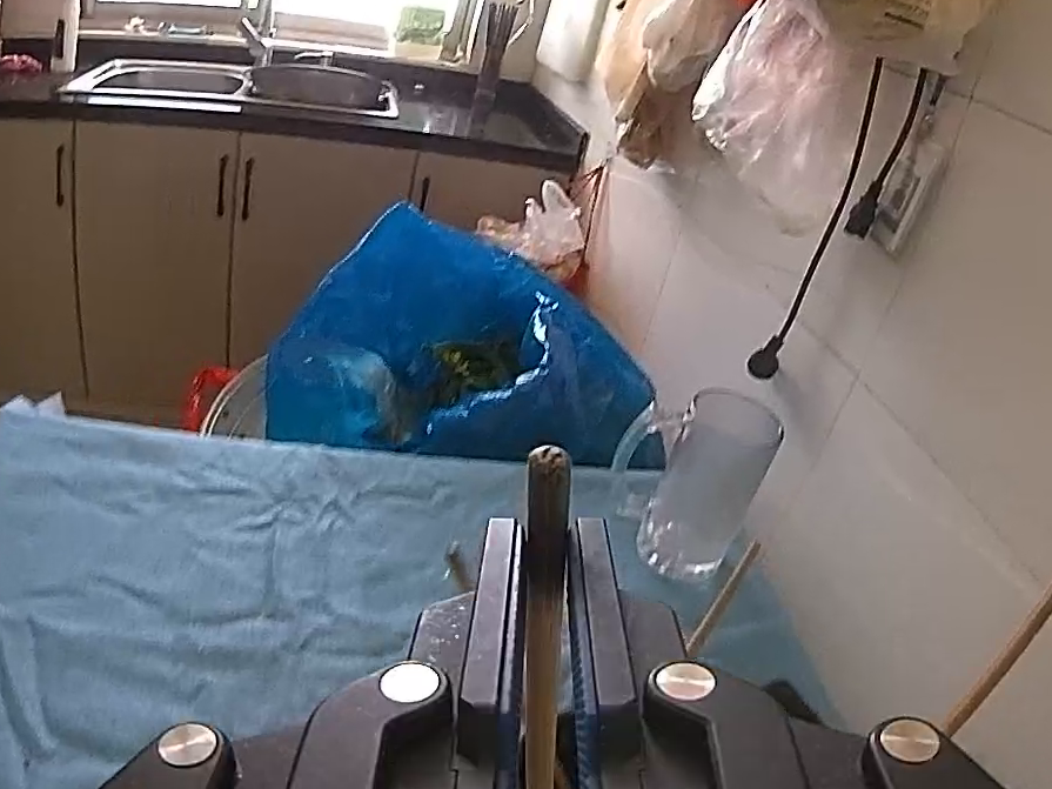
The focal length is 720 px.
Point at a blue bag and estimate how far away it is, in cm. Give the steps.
Pixel: (354, 375)
Opposite edges: (294, 319), (619, 345)
Apparent size = √((619 - 294)² + (345 - 319)²) = 326 px
Physical size ≈ 39.4 cm
Depth = focal length · physical size / apparent size = 720 · 39.4 / 326 = 87.0 cm
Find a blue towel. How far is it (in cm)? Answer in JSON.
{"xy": [106, 587], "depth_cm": 42.1}
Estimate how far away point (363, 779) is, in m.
0.063
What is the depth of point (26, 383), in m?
1.442
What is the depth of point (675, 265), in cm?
106.8
